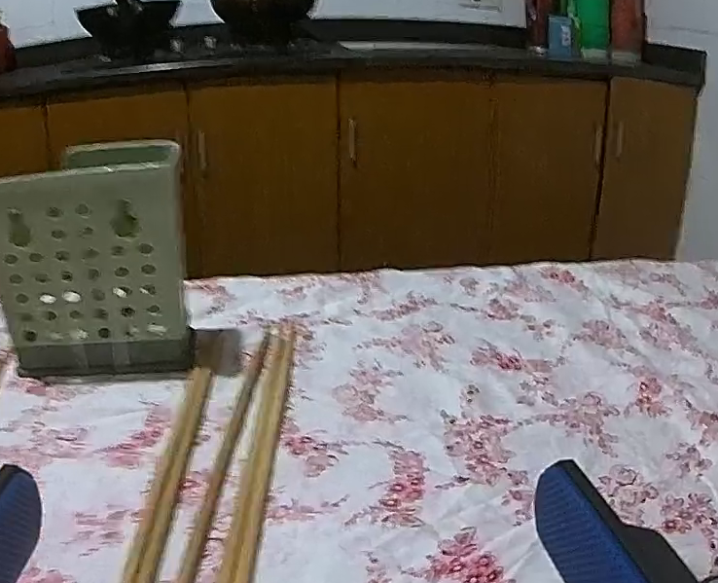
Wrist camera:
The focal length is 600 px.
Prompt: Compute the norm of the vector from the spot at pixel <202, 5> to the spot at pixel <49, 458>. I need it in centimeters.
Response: about 186.0 cm

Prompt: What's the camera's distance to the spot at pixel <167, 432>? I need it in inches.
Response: about 13.0 in

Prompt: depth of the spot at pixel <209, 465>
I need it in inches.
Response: about 12.1 in

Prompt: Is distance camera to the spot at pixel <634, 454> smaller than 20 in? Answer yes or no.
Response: yes

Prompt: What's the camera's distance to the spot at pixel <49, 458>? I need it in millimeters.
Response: about 297 mm

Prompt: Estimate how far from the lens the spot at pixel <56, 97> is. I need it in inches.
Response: about 51.9 in

